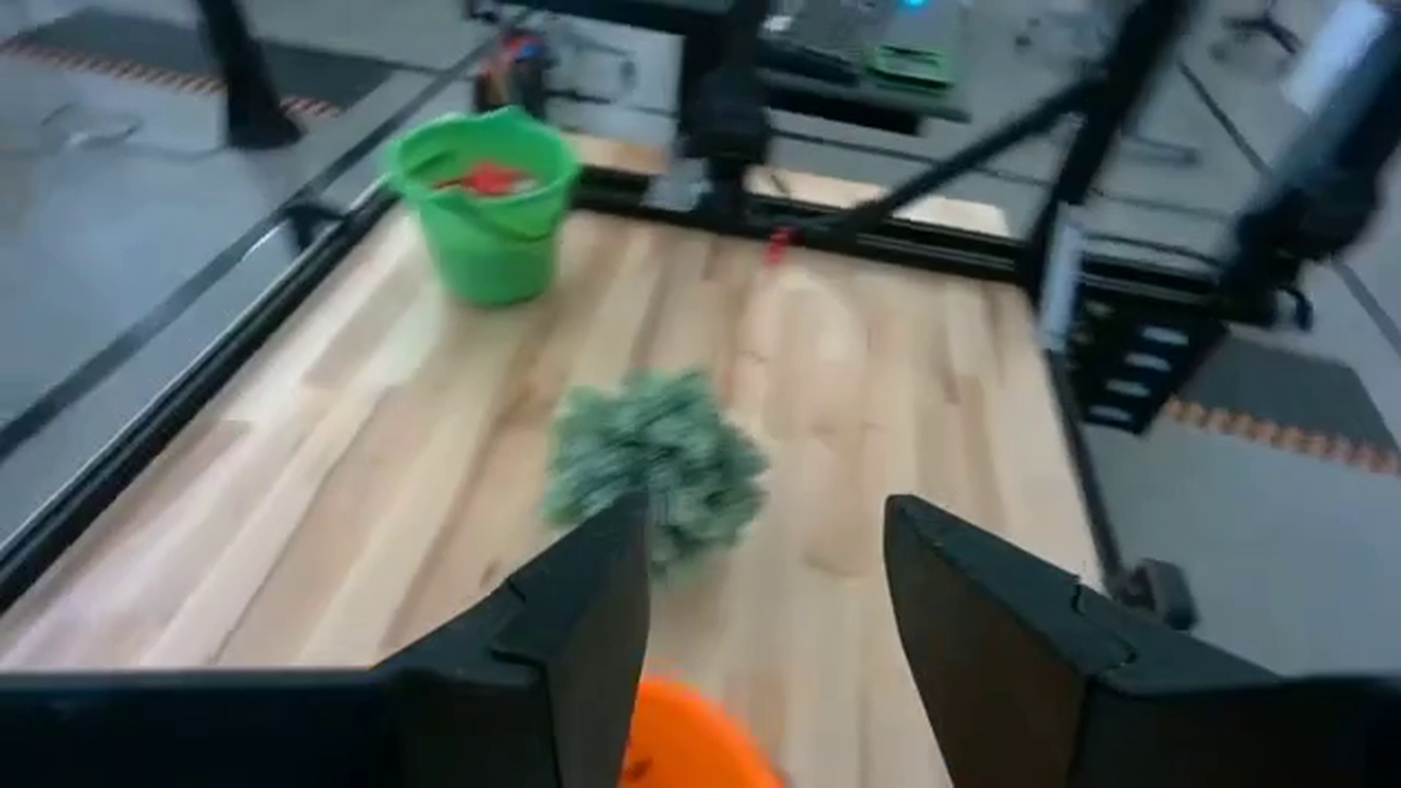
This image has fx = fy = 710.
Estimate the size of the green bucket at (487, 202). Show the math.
Physical span ≈ 18.5 cm
Edge pixels: (451, 115), (547, 284)
Span in pixels = √((547 − 451)² + (284 − 115)²) = 194 px
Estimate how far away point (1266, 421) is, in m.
2.053
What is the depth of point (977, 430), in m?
0.641
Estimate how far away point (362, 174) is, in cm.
244.5
